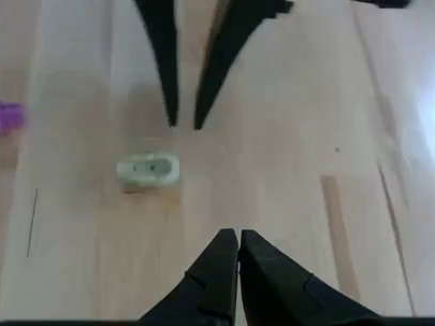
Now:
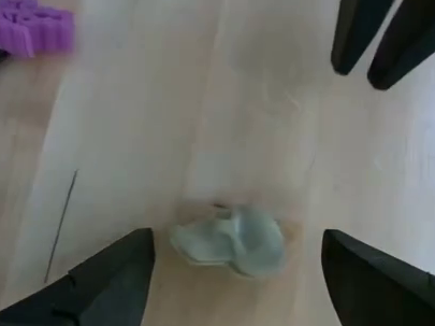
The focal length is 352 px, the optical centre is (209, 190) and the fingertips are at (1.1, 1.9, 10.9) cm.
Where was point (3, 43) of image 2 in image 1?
out of view
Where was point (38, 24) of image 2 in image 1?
[3, 112]
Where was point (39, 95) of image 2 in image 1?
[8, 152]
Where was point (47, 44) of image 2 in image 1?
[9, 123]
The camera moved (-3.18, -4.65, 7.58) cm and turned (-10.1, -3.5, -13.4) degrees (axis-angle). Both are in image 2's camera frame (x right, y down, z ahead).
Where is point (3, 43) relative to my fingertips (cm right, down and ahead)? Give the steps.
In image 1: out of view, so can't triangulate
Depth ~ 10.1 cm
Right of the camera = (x - centre x) * depth / focal length = (3 - 209) * 10.1 / 352 = -5.9 cm
Down from the camera = (y - centre y) * depth / focal length = (43 - 190) * 10.1 / 352 = -4.2 cm
From the fingertips = (right, down, depth) - fingertips = (-5.9, -4.2, 10.1) - (1.1, 1.9, 10.9) = (-7.0, -6.1, -0.8) cm
Is that point where the fingertips would close? no
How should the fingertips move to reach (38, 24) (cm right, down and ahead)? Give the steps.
In image 1: (3, 112)
Lens distortion: small, but the shift is too small to rely on once the turn is undone
Depth ~ 10.1 cm
Right of the camera = (x - centre x) * depth / focal length = (38 - 209) * 10.1 / 352 = -4.9 cm
Down from the camera = (y - centre y) * depth / focal length = (24 - 190) * 10.1 / 352 = -4.8 cm
From the fingertips = (right, down, depth) - fingertips = (-4.9, -4.8, 10.1) - (1.1, 1.9, 10.9) = (-6.0, -6.7, -0.8) cm
Is that point where the fingertips would close? no
